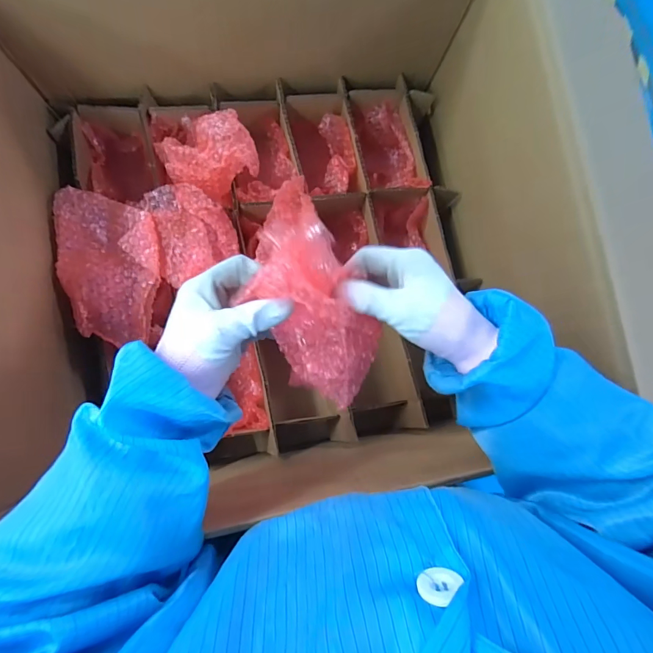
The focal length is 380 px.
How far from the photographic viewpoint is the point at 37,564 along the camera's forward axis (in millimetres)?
221

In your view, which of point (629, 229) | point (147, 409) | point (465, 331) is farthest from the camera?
point (629, 229)

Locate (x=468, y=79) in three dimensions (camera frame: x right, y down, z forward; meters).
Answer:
(0.181, -0.316, 0.486)

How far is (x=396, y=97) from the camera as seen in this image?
56.6 centimetres

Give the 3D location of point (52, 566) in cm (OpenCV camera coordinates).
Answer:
(-15.9, 13.9, 22.0)

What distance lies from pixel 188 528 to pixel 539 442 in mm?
245

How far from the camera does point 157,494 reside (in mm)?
238

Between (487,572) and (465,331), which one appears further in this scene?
(465,331)

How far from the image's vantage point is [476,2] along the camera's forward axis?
452mm

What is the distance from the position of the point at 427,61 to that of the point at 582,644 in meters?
0.665

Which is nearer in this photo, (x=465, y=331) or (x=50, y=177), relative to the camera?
(x=465, y=331)

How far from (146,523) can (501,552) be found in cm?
20.2

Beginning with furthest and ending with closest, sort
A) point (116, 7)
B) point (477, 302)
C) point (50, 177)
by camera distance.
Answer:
point (50, 177) > point (116, 7) > point (477, 302)

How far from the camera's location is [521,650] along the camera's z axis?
0.145 meters

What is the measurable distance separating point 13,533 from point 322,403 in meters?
0.361

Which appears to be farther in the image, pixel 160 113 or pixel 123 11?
pixel 160 113

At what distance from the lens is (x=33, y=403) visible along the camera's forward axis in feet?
1.274

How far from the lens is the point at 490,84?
1.475 ft

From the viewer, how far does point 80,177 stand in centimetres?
48.6

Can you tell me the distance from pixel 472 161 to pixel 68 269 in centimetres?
52.9

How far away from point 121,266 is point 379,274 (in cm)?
33.1

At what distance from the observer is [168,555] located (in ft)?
0.801

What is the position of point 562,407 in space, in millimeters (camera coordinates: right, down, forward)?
(158, 54, 256)
